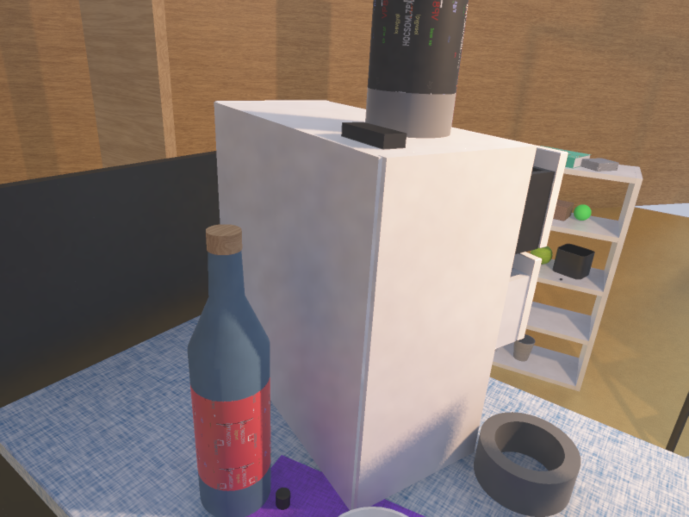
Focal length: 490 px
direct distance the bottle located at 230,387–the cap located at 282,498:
0.158 m
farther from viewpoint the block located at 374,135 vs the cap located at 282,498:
the cap
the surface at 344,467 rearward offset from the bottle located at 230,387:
0.075 m
